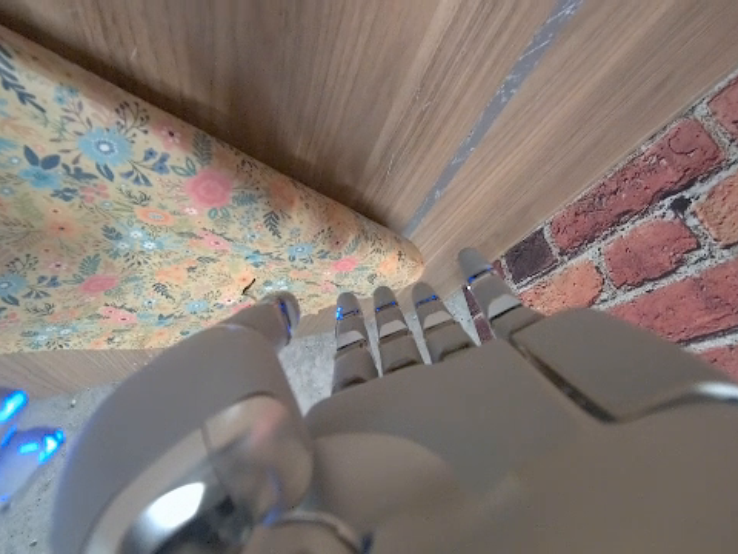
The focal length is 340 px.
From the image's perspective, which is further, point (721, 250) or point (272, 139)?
point (721, 250)

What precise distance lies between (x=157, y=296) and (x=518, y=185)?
1.223 ft

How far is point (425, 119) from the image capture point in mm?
248

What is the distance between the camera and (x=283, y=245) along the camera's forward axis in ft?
0.77

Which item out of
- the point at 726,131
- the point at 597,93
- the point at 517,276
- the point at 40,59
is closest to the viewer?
the point at 40,59

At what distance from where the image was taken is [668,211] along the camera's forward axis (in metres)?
0.40

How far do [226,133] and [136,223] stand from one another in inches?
2.73

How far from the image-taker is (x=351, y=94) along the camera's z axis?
20.6 cm

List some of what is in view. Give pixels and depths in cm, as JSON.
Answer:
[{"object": "wrapping paper", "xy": [69, 214], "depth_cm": 16.5}]

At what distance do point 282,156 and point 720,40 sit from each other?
14.13 inches

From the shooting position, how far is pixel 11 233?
162 millimetres

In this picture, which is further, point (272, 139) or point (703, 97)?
point (703, 97)

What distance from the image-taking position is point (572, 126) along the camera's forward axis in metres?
0.33

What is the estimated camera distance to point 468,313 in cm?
70.3

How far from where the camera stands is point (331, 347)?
2.120 feet

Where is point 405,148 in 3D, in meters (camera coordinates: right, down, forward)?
(0.027, -0.091, 0.267)

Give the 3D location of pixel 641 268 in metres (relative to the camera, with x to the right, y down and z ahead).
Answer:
(0.324, -0.009, 0.424)

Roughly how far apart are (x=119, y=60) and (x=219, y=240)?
95mm
